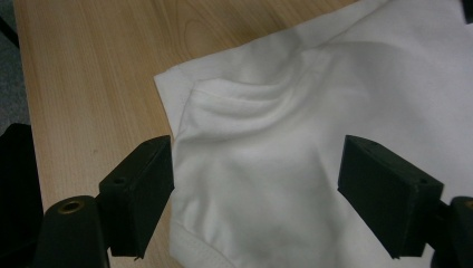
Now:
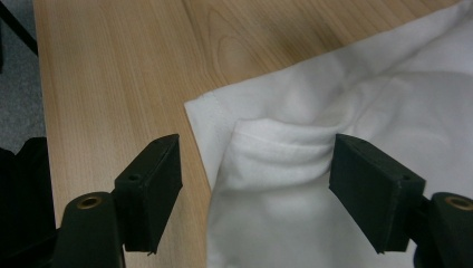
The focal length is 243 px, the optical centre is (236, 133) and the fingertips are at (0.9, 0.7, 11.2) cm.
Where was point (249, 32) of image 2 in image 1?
[212, 16]
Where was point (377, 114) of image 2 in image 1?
[312, 75]
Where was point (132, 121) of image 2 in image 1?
[107, 94]
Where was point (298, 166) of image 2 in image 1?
[246, 119]
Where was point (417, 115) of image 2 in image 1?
[345, 76]
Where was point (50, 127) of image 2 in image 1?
[32, 102]
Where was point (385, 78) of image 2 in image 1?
[321, 48]
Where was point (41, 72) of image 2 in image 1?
[22, 54]
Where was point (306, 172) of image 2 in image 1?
[253, 124]
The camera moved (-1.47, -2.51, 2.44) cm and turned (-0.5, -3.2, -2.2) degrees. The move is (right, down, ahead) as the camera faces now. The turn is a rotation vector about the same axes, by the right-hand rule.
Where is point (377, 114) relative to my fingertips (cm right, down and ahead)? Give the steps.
Match in image 1: (312, 75)
Lens distortion: small
Corrected for the turn = (312, 75) rotated by (0.5, 3.2, 2.2) degrees = (330, 75)
Parallax in x = 330 - 377 = -47 px
Pixels from centre = 330 - 236 = 94 px
Depth = (focal length * move right - pixels from centre * move ahead) / parallax = (243 * (-1.47) - 94 * 2.44) / (-47) = (-357.21 - 229.36) / (-47) = -586.57 / (-47) = 12.5 cm
Right of the camera = (x - centre x) * depth / focal length = (377 - 236) * 12.5 / 243 = 7.3 cm
Down from the camera = (y - centre y) * depth / focal length = (114 - 133) * 12.5 / 243 = -1.0 cm
Offset = (right, down, depth) - fingertips = (7.3, -1.0, 12.5) - (0.9, 0.7, 11.2) = (6.4, -1.7, 1.3) cm
Would closing now pinch that exact spot? no
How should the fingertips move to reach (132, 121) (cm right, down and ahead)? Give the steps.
Match in image 1: (107, 94)
Lens distortion: small
Corrected for the turn = (107, 94) rotated by (0.5, 3.2, 2.2) degrees = (125, 88)
Parallax in y = 88 - 121 = -33 px
Pixels from centre = 88 - 133 = -45 px
Depth = (focal length * move down - pixels from centre * move ahead) / parallax = (243 * (-2.51) - (-45) * 2.44) / (-33) = (-609.93 - (-109.8)) / (-33) = -500.13 / (-33) = 15.2 cm
Right of the camera = (x - centre x) * depth / focal length = (132 - 236) * 15.2 / 243 = -6.5 cm
Down from the camera = (y - centre y) * depth / focal length = (121 - 133) * 15.2 / 243 = -0.8 cm
Offset = (right, down, depth) - fingertips = (-6.5, -0.8, 15.2) - (0.9, 0.7, 11.2) = (-7.4, -1.5, 4.0) cm
Would closing now pinch that exact spot? no
